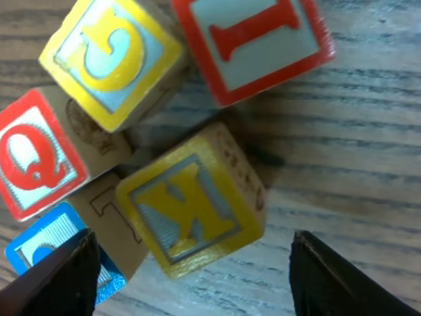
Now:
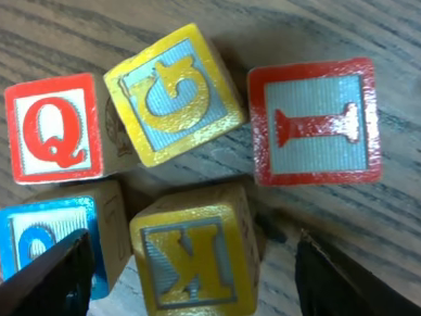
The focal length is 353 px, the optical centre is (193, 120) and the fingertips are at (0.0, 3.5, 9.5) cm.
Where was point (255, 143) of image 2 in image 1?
[201, 67]
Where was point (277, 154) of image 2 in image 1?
[226, 70]
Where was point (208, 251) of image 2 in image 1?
[198, 190]
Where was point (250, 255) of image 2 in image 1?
[244, 182]
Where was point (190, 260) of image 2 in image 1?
[184, 206]
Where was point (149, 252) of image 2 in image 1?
[144, 213]
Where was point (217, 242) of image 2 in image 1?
[202, 179]
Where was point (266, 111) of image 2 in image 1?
[200, 31]
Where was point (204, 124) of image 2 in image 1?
[148, 68]
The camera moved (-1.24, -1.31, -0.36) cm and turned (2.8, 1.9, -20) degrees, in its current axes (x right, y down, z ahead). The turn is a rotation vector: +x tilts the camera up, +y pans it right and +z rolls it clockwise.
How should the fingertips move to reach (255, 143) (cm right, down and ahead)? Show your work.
In image 1: (201, 67)
Lens distortion: small
Without the rotation = (201, 67) rotated by (-2.8, -1.9, 20) degrees = (204, 88)
Shift in y = 88 - 143 = -55 px
Pixels from centre = 88 - 120 = -32 px
Depth = (focal length * move down - pixels from centre * move ahead) / shift = (353 * (-1.31) - (-32) * (-0.36)) / (-55) = (-462.43 - 11.52) / (-55) = -473.95 / (-55) = 8.6 cm
Right of the camera = (x - centre x) * depth / focal length = (255 - 193) * 8.6 / 353 = 1.5 cm
Down from the camera = (y - centre y) * depth / focal length = (143 - 120) * 8.6 / 353 = 0.6 cm
Offset = (right, down, depth) - fingertips = (1.5, 0.6, 8.6) - (0.0, 3.5, 9.5) = (1.5, -2.9, -0.9) cm
Between the fingers? no
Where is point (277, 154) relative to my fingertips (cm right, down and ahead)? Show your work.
In image 1: (226, 70)
Lens distortion: small
Without the rotation = (226, 70) rotated by (-2.8, -1.9, 20) degrees = (226, 99)
Shift in y = 99 - 154 = -55 px
Pixels from centre = 99 - 120 = -21 px
Depth = (focal length * move down - pixels from centre * move ahead) / shift = (353 * (-1.31) - (-21) * (-0.36)) / (-55) = (-462.43 - 7.56) / (-55) = -469.99 / (-55) = 8.5 cm
Right of the camera = (x - centre x) * depth / focal length = (277 - 193) * 8.5 / 353 = 2.0 cm
Down from the camera = (y - centre y) * depth / focal length = (154 - 120) * 8.5 / 353 = 0.8 cm
Offset = (right, down, depth) - fingertips = (2.0, 0.8, 8.5) - (0.0, 3.5, 9.5) = (2.0, -2.7, -1.0) cm
Between the fingers? no
